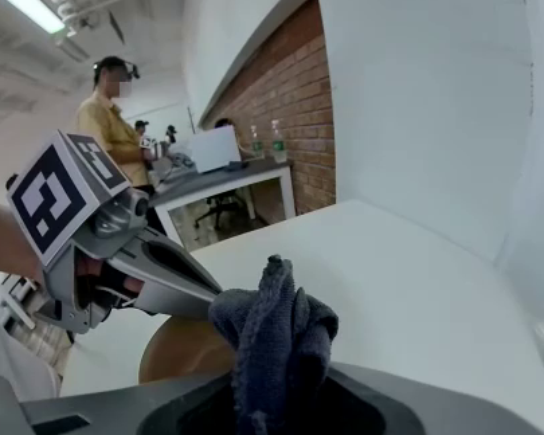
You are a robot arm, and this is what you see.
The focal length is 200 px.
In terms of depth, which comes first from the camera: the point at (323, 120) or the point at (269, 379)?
I'd say the point at (269, 379).
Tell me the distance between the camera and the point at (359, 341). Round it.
I'd estimate 15 cm.
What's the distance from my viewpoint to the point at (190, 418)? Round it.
4 cm or so.
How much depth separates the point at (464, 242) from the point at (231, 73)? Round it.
The point at (231, 73) is 118 cm farther back.
